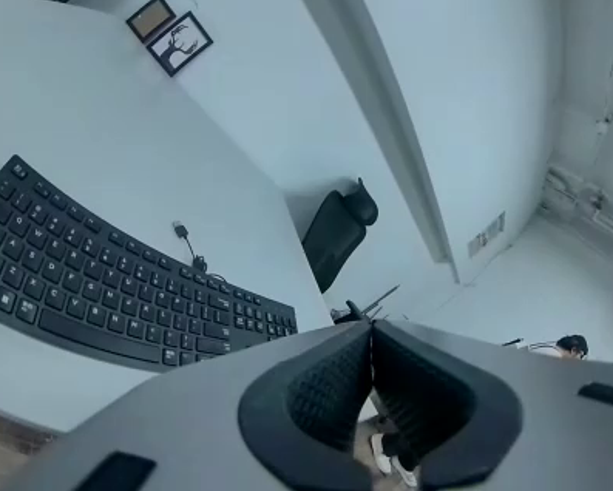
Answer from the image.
Relative to the camera, the surface at (323, 36) sits at a depth of 0.701 meters.
From the lens, the surface at (233, 331) is about 0.301 meters away.
The range from the camera to the surface at (456, 148) is 1.029 meters.
Of the surface at (267, 277) and the surface at (318, 264), the one sitting further away is the surface at (318, 264).
The depth of the surface at (456, 76) is 0.755 meters.
